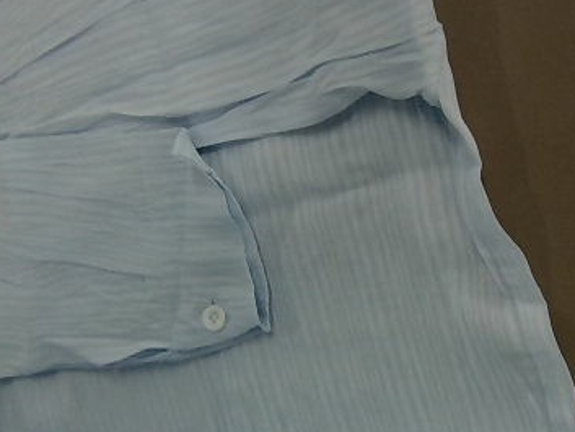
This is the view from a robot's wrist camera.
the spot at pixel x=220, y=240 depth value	36 centimetres
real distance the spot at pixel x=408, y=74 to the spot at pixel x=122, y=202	16 centimetres
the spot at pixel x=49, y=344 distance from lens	41 centimetres
